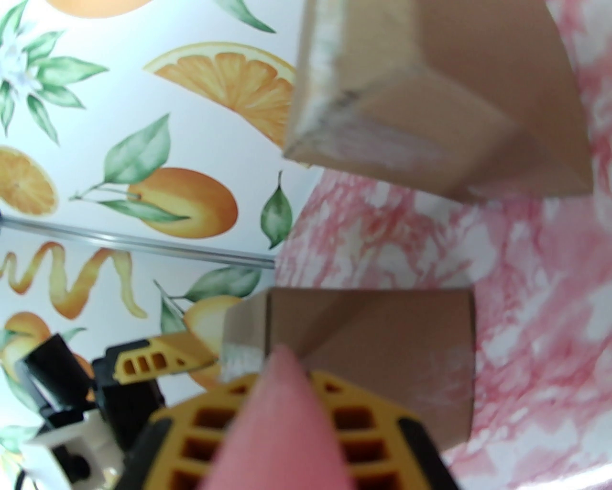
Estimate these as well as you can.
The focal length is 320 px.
> Pixel <482, 417>: less than 10 cm from camera? Reply YES or NO.
NO
> What's the camera's distance to pixel <157, 338>? Give it in cm. Just the number.
17.0
> i need the depth for pixel <474, 39>
Give it in cm. Just the number.
7.8
> is pixel <522, 344> nearer to camera compared to pixel <205, 244>
Reply YES or NO.
YES
> Depth-wise, which is further back, pixel <260, 325> or pixel <253, 231>?
pixel <253, 231>
